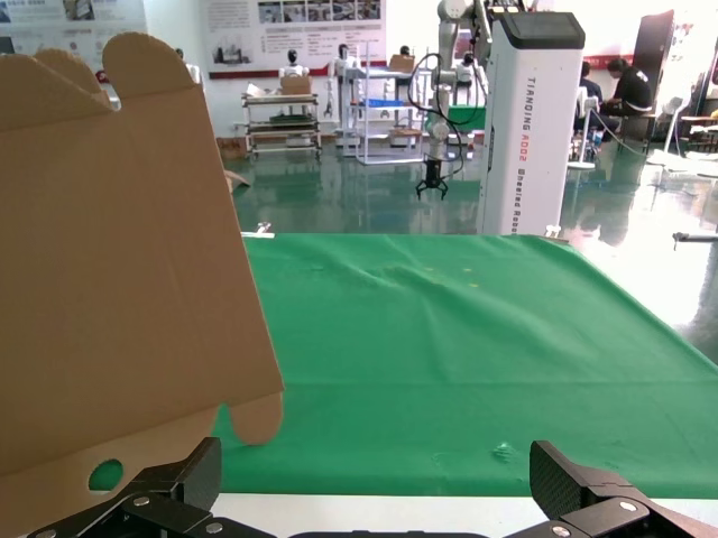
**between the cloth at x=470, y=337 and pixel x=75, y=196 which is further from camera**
the cloth at x=470, y=337

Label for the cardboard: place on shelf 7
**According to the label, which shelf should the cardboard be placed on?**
The cardboard should be placed on shelf 7.

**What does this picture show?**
A robot gripper faces a table covered in green cloth, with a large piece of brown cardboard on the left and a lab with robots and people in the background.

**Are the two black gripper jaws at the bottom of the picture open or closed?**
Open

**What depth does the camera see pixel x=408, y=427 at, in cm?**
approximately 37.7 cm

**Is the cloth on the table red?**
No, it's green.

